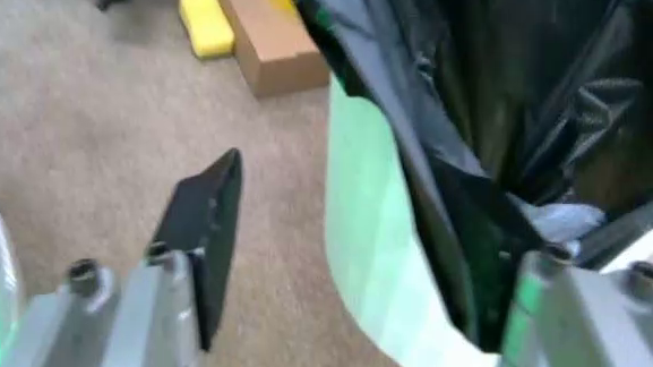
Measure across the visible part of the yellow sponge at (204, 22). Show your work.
True size ≈ 6.7 cm
Edges: (186, 29), (225, 16)
Size in the image = √((225 - 186)² + (29 - 16)²) = 41 px
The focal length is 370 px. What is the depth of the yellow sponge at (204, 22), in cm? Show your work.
Distance from the camera = focal length · true size / size in the image = 370 · 6.7 / 41 = 60.5 cm
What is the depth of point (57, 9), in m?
0.577
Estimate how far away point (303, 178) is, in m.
0.547
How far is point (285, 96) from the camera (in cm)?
63.3
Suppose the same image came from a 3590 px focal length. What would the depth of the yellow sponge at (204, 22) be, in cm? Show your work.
Distance from the camera = focal length · true size / size in the image = 3590 · 6.7 / 41 = 586.7 cm
